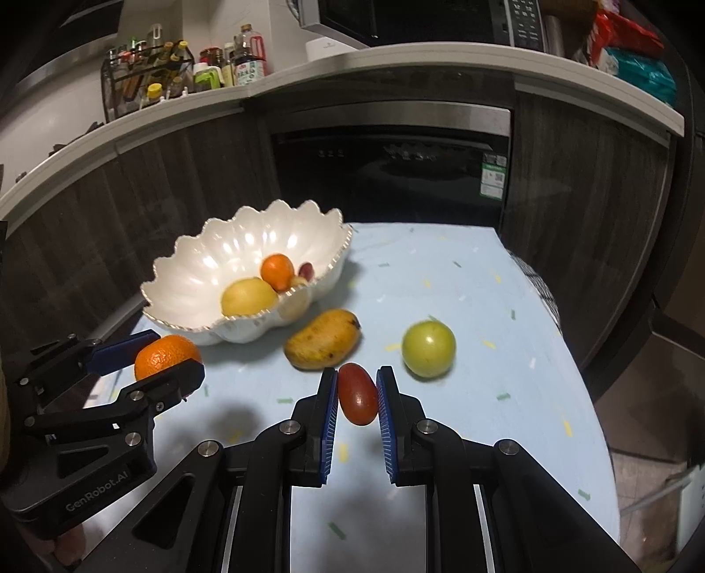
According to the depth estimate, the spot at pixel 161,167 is 43 cm from the camera.
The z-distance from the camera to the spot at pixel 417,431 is 7 cm.
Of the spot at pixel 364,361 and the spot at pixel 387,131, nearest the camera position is the spot at pixel 364,361.
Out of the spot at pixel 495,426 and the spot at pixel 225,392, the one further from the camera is the spot at pixel 225,392.
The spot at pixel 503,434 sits 18 cm from the camera.
